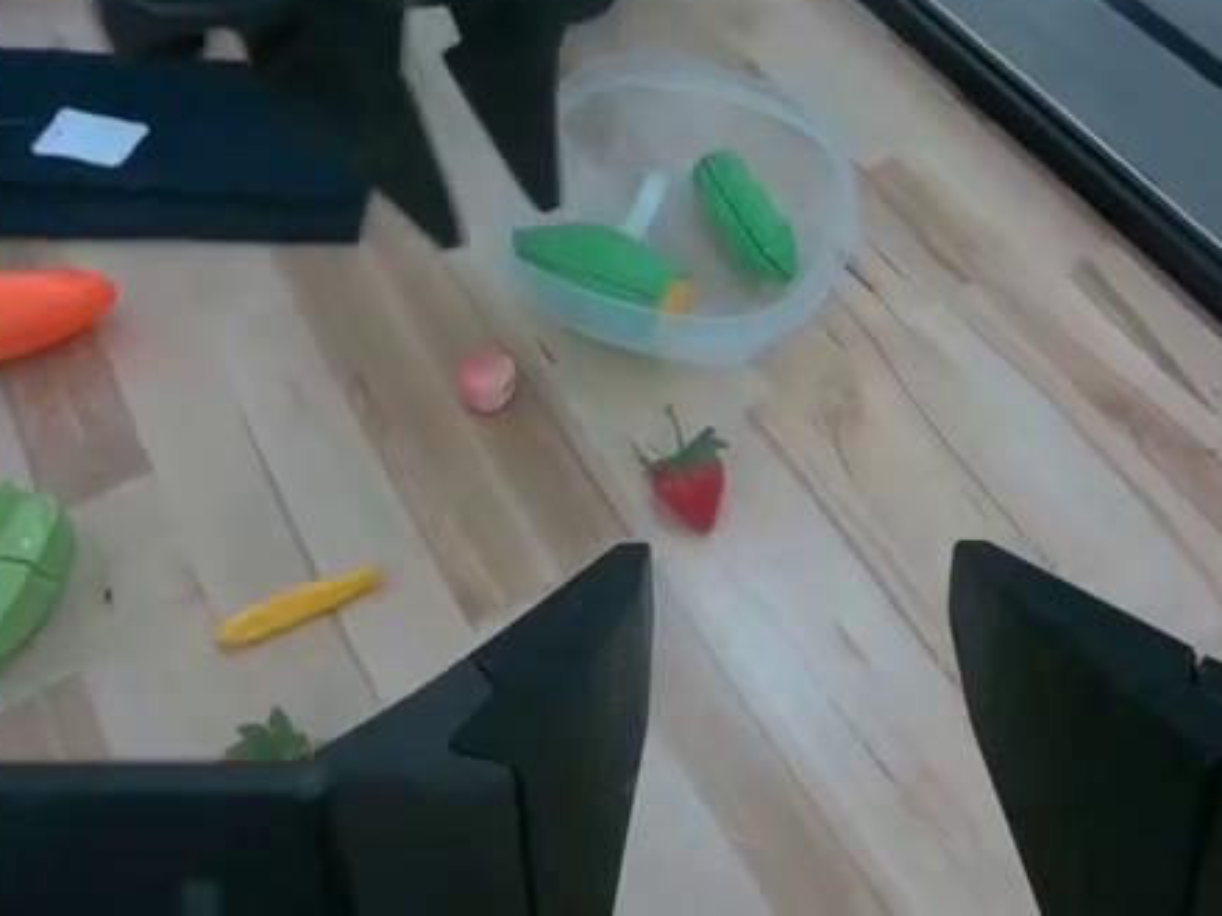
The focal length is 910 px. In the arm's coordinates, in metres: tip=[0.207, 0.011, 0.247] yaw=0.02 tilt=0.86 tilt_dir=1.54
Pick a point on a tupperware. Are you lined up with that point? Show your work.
Tupperware: at (675, 204)
Where the gripper would land if it went straight down: (704, 804)
Offset right in the image ≈ -0.019 m
Offset up in the image ≈ 0.302 m
Image right, in the arm's axes = (cos(yaw), sin(yaw)) = (cos(0.02), sin(0.02)) = (1.000, 0.020)
Image up, in the arm's axes = (-sin(yaw), cos(yaw)) = (-0.020, 1.000)
Move = offset right × image right + offset up × image up = -0.019 × (1.000, 0.020) + 0.302 × (-0.020, 1.000) = (-0.025, 0.302) m
Target = tip + move = (0.207, 0.011) + (-0.025, 0.302) = (0.182, 0.313) m
Distance to move = √((-0.025)² + 0.302²) = 0.303 m
Lined up (within 0.02 m)? 0.303 ≥ 0.02, so no
